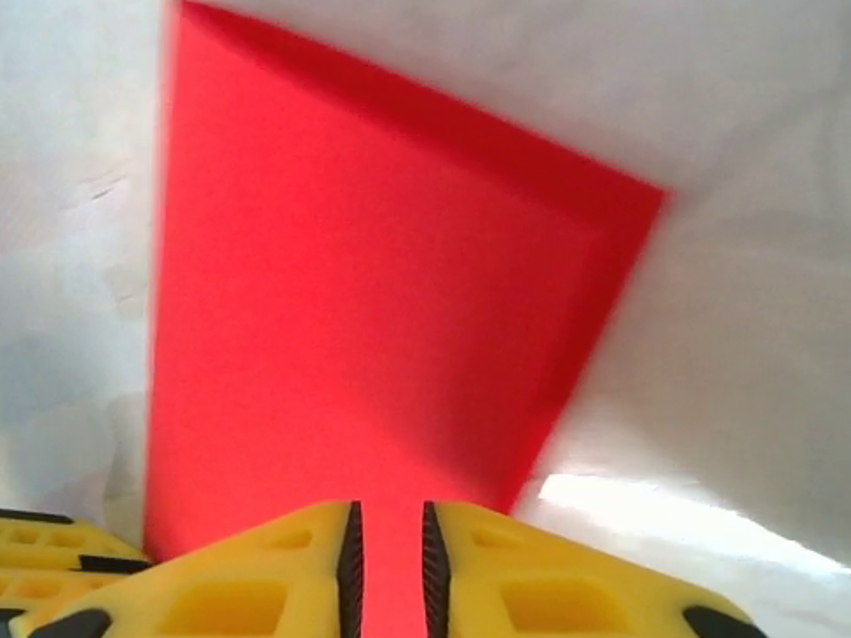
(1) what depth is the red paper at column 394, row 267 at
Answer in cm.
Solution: about 11.4 cm
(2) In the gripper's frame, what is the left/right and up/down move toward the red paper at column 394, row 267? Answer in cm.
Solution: right 0.1 cm / up 2.4 cm
